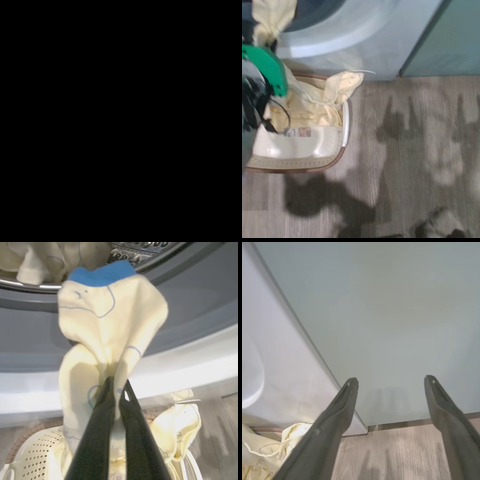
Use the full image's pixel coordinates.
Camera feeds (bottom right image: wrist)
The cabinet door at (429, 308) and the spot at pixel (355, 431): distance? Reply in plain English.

Looks like 41.6 centimeters.

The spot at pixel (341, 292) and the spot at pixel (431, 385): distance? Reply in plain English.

Looks like 16.3 centimeters.

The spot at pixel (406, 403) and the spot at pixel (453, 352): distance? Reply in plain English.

Looks like 16.8 centimeters.

